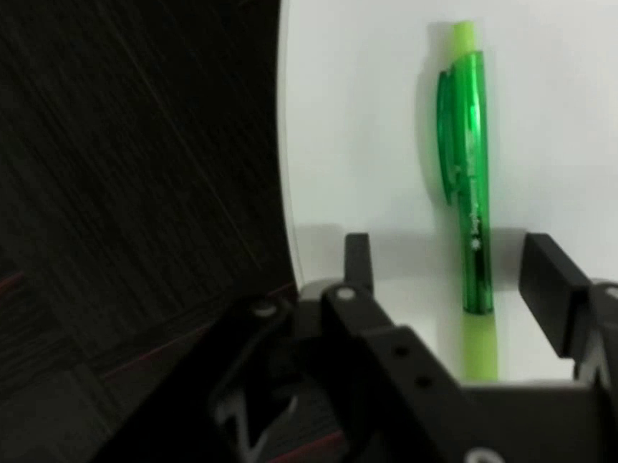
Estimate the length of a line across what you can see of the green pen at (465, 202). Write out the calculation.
Actual size ≈ 1.3 cm
Edges: (448, 203), (489, 201)
Size in pixels = √((489 - 448)² + (203 - 201)²) = 41 px
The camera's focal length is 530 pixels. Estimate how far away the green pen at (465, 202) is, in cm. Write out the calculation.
Distance from the camera = focal length × actual size / size in pixels = 530 × 1.3 / 41 = 16.8 cm
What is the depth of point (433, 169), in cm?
16.9
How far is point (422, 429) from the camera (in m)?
0.074
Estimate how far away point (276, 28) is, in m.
0.806
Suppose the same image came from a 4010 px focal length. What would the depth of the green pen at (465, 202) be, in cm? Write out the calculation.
Distance from the camera = focal length × actual size / size in pixels = 4010 × 1.3 / 41 = 127.1 cm
